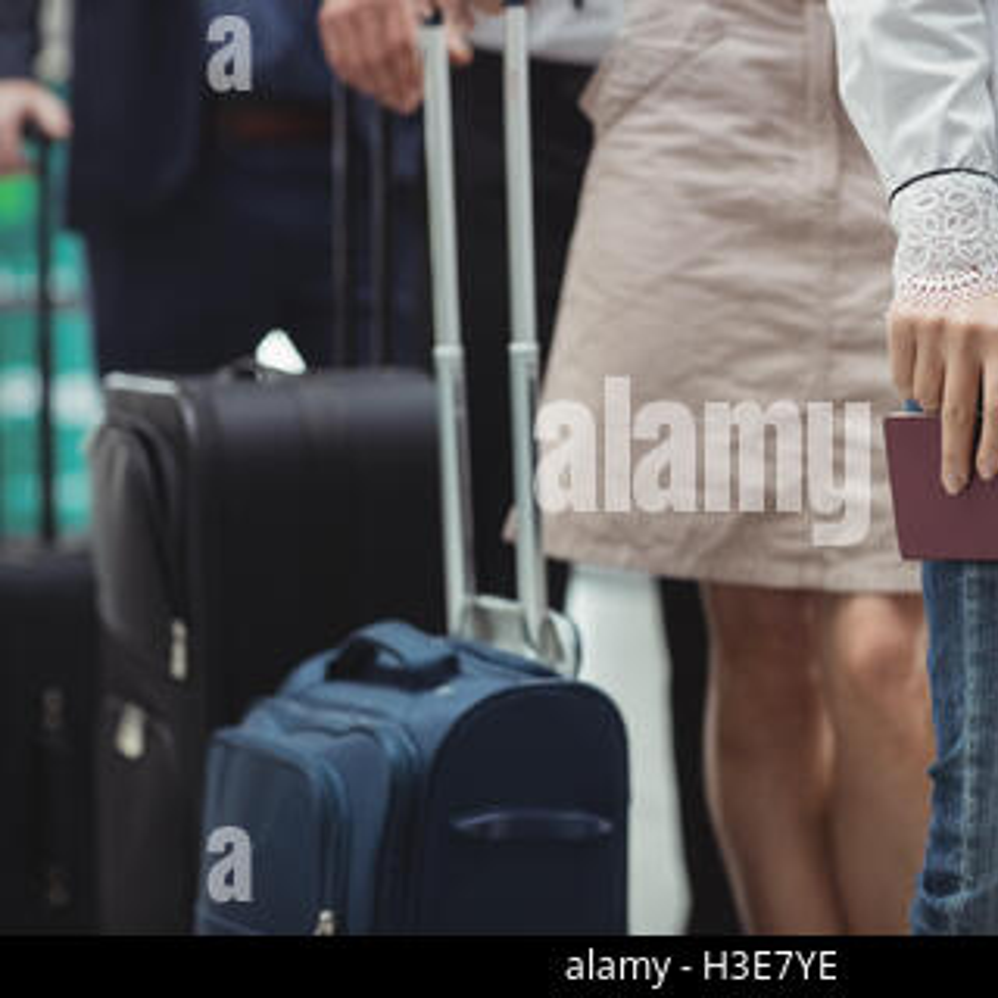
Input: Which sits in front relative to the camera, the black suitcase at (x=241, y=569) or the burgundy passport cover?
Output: The burgundy passport cover
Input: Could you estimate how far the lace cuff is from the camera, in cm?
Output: 224cm
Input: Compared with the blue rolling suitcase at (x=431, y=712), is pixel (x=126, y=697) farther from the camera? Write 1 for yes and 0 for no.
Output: 1
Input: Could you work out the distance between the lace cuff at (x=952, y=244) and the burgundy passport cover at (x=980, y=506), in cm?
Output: 17cm
